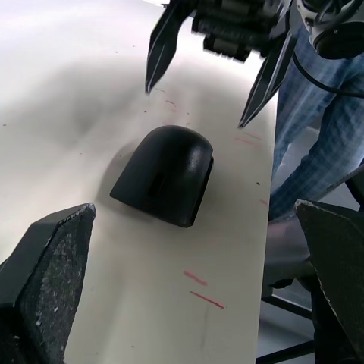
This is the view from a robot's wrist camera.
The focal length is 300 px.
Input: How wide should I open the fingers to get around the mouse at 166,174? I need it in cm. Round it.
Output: 6 cm
